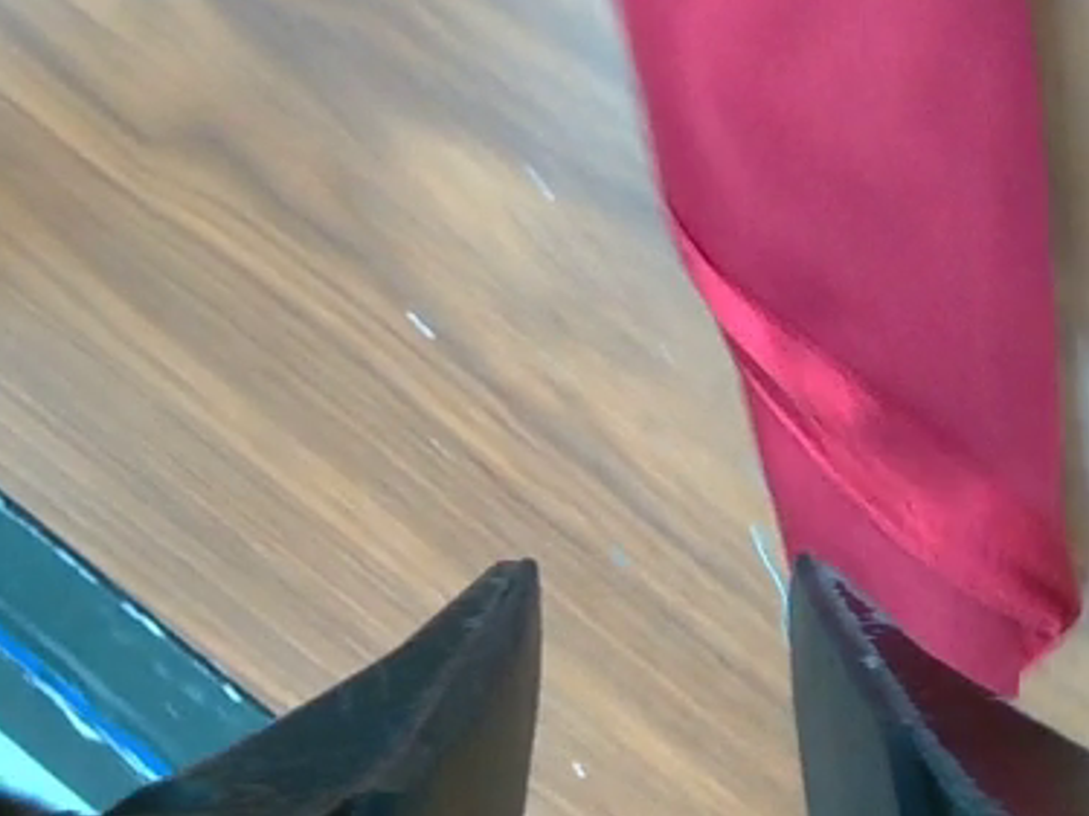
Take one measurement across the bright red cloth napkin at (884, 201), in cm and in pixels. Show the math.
Actual size ≈ 6.4 cm
Opposite edges: (674, 223), (1043, 186)
Apparent size = sqrt((1043 - 674)^2 + (223 - 186)^2) = 371 px
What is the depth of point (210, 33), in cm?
23.4
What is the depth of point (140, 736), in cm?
37.3
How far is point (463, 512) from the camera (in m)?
0.267
